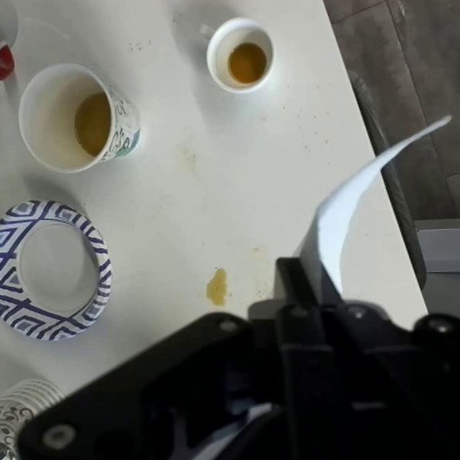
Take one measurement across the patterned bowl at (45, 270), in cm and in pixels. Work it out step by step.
Actual size ≈ 14.8 cm
Opposite edges: (14, 206), (77, 333)
Size in the image = √((77 - 14)² + (333 - 206)²) = 142 px
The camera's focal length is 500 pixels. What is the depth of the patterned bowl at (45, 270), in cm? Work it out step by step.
Distance from the camera = focal length × actual size / size in the image = 500 × 14.8 / 142 = 52.1 cm
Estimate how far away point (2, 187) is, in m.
0.56
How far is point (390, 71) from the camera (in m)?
1.25
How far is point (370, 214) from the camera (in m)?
0.49
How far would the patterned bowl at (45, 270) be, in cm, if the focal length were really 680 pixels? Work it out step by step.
Distance from the camera = focal length × actual size / size in the image = 680 × 14.8 / 142 = 70.9 cm
